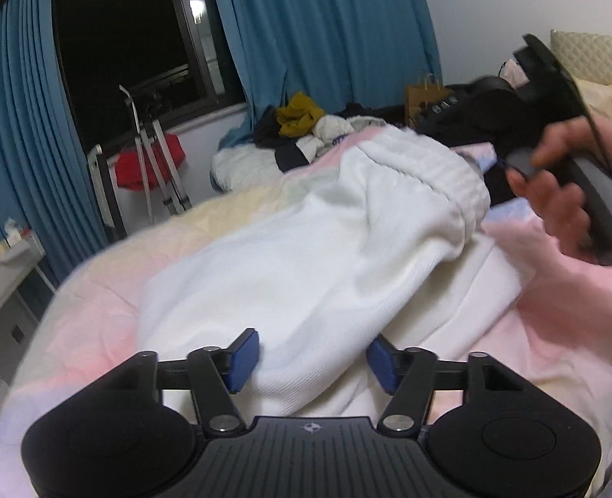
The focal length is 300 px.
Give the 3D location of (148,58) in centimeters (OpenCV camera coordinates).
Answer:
(-98.3, -119.9, 138.5)

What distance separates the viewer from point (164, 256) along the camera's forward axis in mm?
482

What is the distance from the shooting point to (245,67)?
133.0 centimetres

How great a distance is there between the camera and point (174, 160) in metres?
1.46

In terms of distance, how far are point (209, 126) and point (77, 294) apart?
1.35 m

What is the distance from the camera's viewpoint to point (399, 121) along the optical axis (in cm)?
176.7

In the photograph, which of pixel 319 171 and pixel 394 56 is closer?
pixel 319 171

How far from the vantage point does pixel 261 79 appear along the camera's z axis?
1.42m

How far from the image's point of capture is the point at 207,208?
2.100 feet

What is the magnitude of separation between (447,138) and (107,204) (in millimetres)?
1271

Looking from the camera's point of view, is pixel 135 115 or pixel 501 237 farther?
pixel 135 115

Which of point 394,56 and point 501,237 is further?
point 394,56

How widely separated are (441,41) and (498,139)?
2.24m

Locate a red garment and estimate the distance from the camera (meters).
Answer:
[128, 170], 1.288 meters

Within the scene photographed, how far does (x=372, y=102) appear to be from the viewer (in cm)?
176.7

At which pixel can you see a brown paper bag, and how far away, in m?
[424, 94], 1.552 m

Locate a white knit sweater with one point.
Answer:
(309, 266)

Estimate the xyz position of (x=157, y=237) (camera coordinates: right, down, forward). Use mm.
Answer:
(-299, -26, 548)

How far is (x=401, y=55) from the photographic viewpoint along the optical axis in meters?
1.70

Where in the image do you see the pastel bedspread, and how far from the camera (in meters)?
[89,317], 0.370 meters

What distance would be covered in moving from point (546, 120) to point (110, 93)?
205.6 cm
